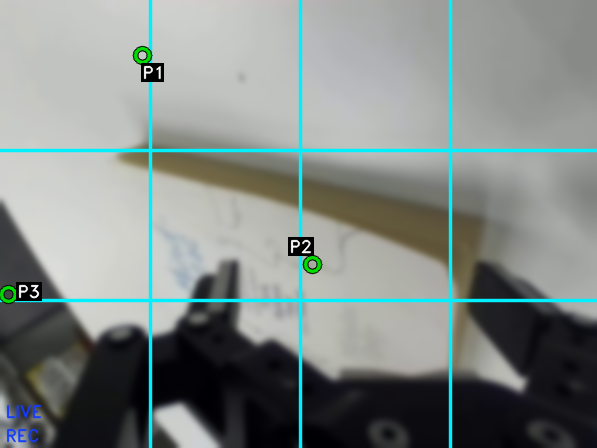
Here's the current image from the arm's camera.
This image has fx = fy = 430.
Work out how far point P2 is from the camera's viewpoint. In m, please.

0.227 meters

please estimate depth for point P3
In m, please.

4.034 meters

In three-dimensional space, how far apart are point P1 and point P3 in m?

4.757 meters

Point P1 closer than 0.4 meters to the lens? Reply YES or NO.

YES

